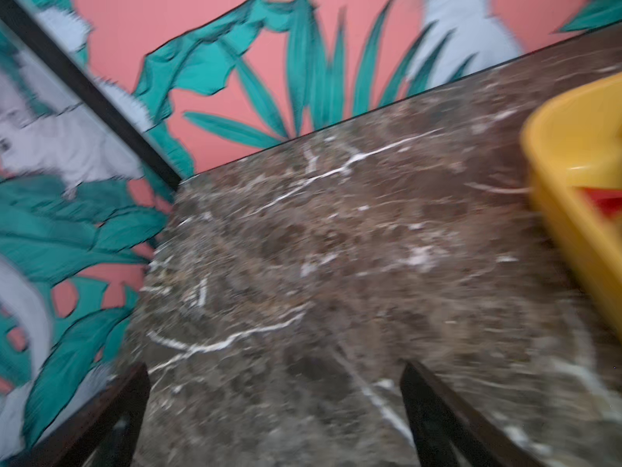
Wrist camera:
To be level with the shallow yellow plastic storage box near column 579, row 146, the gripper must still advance 6.3 inches.
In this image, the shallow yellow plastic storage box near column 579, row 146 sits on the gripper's right.
